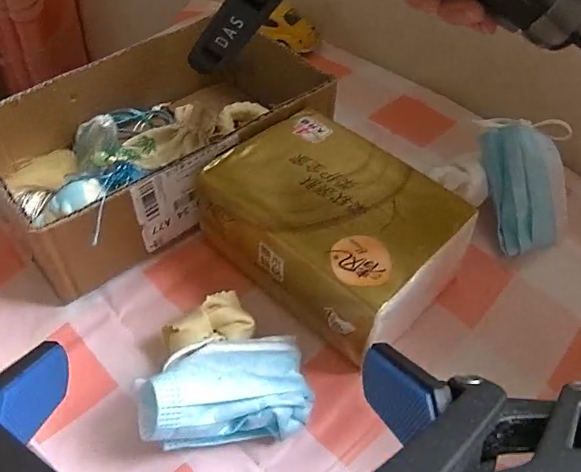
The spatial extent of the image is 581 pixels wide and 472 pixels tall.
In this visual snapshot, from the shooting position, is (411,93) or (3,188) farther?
(411,93)

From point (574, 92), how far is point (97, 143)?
14.11 inches

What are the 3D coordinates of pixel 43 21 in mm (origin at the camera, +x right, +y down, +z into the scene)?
(-408, -366, 773)

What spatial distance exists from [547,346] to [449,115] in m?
0.223

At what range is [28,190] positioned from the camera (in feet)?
1.121

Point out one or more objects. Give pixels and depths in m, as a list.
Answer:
- crumpled blue face mask (222,401): 0.219 m

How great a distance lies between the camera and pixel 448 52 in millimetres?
434

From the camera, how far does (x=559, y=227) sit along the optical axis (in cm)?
33.0

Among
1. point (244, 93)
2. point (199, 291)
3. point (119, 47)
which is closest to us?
point (199, 291)

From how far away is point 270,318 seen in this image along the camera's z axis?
0.983 ft

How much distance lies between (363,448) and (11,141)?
0.307 m

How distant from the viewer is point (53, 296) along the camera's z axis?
303 mm

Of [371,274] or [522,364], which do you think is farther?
[522,364]

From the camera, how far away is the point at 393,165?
29.9 cm

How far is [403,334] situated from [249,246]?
10.1 cm

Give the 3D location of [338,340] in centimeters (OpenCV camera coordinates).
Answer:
(2.6, 5.4, 27.4)

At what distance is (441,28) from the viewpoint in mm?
423

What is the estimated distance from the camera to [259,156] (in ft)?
0.983
